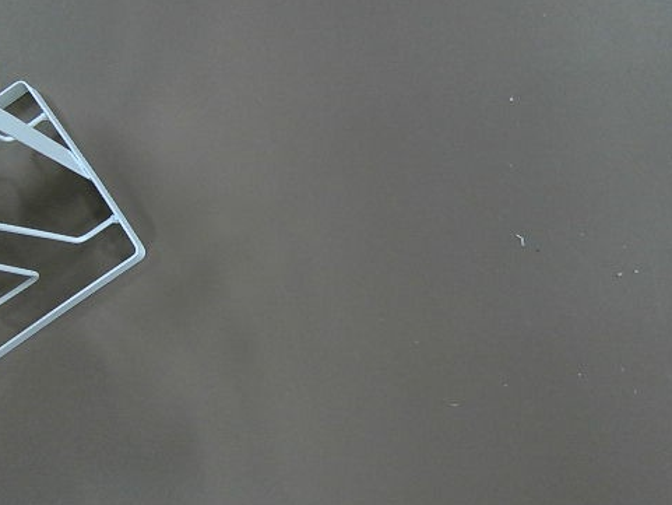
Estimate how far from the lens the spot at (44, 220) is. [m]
0.389 metres

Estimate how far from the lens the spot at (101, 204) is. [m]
0.389 metres

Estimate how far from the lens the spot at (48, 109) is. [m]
0.388 metres

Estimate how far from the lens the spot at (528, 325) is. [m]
0.383 metres

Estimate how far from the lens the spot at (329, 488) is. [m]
0.373 metres

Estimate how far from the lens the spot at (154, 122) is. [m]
0.395 metres

